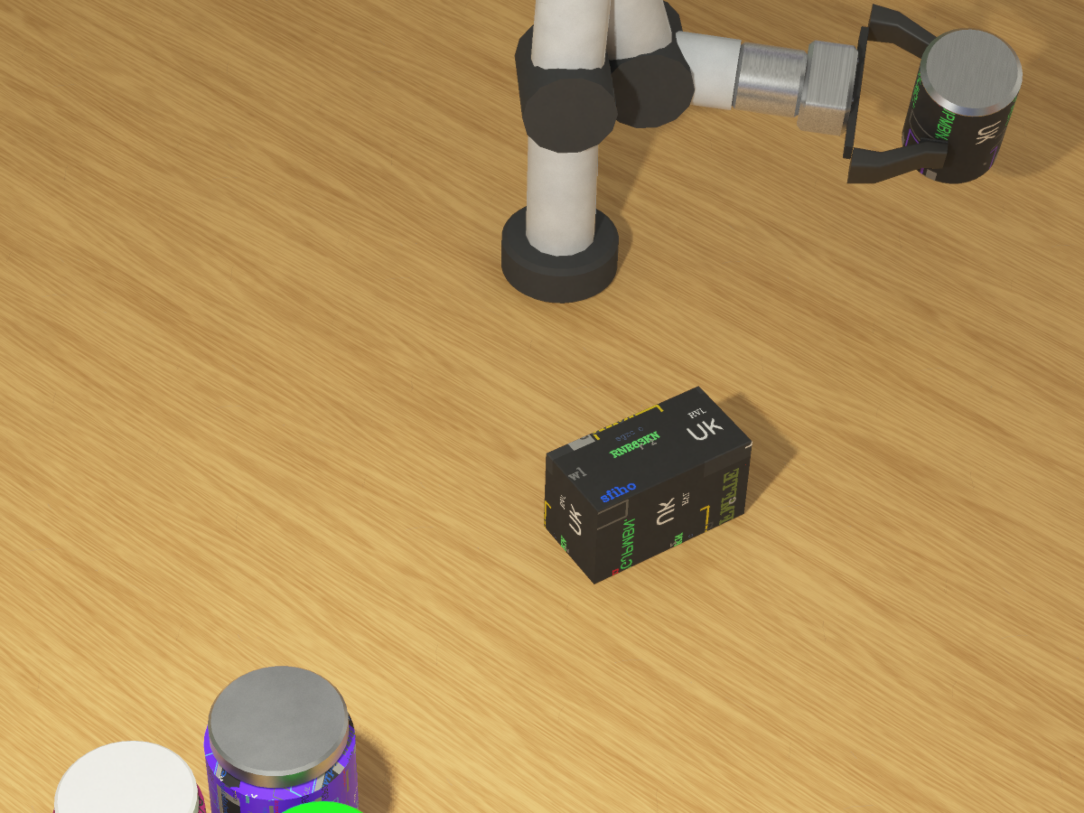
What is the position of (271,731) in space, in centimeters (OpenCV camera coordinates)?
(-15.7, 18.8, 148.4)

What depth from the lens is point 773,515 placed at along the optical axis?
179.9 cm

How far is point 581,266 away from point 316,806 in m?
0.593

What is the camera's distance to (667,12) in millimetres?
1913

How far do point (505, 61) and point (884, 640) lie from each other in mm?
684

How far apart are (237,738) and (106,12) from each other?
3.015ft

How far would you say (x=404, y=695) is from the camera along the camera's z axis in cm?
167.7

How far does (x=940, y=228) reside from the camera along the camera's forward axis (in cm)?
202.4

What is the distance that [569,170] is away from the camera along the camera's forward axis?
6.167ft

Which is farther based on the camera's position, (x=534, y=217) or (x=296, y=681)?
(x=534, y=217)

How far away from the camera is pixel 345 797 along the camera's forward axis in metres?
1.510

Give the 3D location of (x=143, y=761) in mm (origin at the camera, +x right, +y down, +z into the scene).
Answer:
(-226, 202, 1454)

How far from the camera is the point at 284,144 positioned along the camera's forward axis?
208.0 cm

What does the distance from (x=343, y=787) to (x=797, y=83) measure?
2.198 feet

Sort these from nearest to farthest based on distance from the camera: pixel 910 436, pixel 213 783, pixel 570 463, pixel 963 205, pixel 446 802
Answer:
pixel 213 783, pixel 446 802, pixel 570 463, pixel 910 436, pixel 963 205

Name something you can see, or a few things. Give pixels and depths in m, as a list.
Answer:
- jar (279, 743): 1.478 m

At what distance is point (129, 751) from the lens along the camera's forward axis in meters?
1.460

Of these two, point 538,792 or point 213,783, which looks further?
point 538,792
